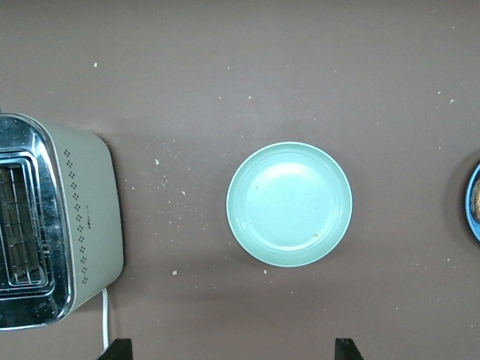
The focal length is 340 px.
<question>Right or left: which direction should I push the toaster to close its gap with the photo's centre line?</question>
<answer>right</answer>
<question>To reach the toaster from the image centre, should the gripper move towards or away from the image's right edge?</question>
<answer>away from</answer>
